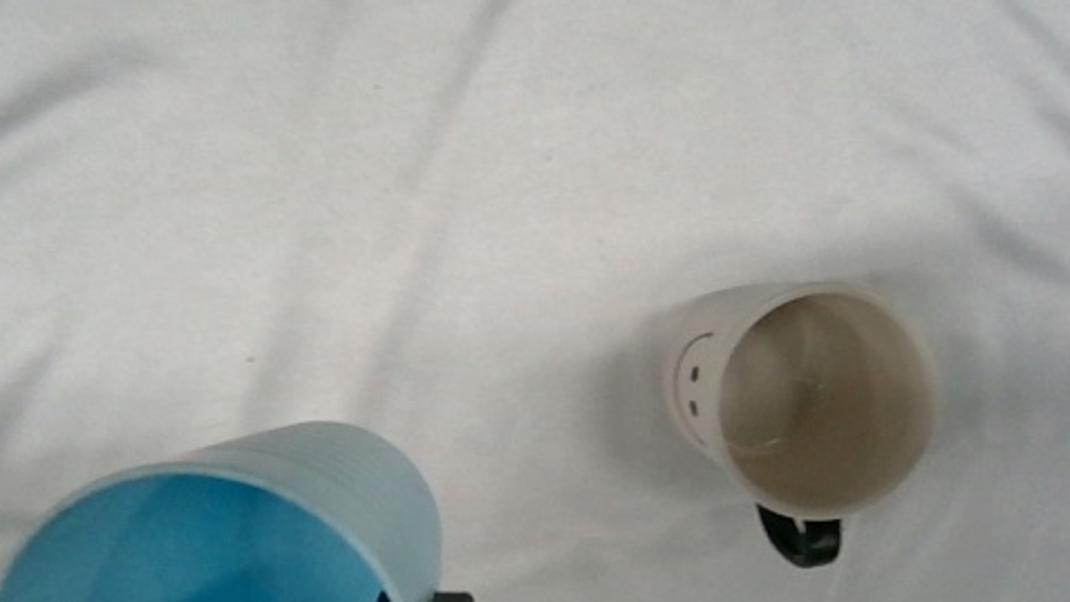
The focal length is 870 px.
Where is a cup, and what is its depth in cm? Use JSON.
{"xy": [798, 383], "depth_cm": 42.5}
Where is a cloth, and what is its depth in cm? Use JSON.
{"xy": [175, 139], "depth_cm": 40.1}
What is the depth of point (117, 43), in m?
0.395
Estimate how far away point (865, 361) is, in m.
0.386
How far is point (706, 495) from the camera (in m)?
0.430
